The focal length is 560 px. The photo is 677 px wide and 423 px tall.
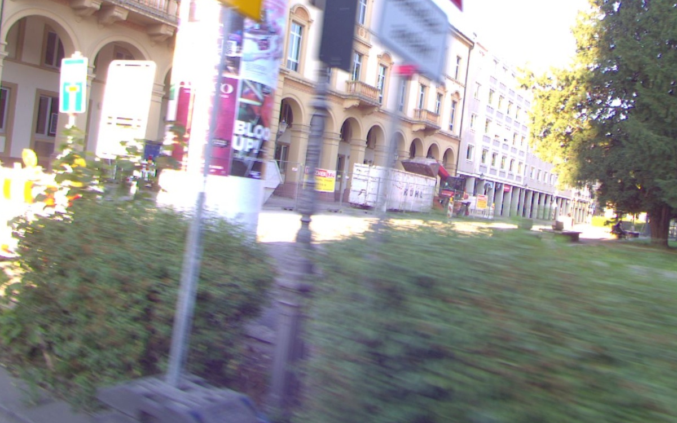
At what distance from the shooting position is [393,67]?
2106mm

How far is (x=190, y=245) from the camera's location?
3.74 metres

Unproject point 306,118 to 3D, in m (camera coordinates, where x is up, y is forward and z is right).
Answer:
(5.53, 34.68, -1.92)

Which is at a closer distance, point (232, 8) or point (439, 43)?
point (439, 43)

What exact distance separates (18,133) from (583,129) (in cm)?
2697

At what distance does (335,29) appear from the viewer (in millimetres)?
3016

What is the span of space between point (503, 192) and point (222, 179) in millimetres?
59772

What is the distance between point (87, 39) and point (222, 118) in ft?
60.8

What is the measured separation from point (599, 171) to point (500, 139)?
118ft

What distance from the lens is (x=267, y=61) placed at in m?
7.43

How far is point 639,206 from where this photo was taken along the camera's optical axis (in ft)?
78.9

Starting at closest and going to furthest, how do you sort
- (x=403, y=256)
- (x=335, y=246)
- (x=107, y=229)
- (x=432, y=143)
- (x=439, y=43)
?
(x=439, y=43) → (x=335, y=246) → (x=107, y=229) → (x=403, y=256) → (x=432, y=143)

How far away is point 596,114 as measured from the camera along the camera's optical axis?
25509 mm

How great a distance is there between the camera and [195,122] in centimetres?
722

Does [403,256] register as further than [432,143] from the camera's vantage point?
No

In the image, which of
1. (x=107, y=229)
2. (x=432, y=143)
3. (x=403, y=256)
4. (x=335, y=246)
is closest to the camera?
(x=335, y=246)

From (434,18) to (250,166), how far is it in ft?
18.0

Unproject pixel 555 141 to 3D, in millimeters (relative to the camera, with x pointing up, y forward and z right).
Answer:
(3580, 28509, 11563)

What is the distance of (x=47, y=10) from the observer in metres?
21.6

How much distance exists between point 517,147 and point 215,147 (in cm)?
6223

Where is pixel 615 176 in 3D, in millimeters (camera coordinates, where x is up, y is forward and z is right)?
(1472, 23603, 12327)

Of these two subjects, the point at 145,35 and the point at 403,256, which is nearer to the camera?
the point at 403,256

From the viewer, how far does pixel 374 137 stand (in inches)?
1866
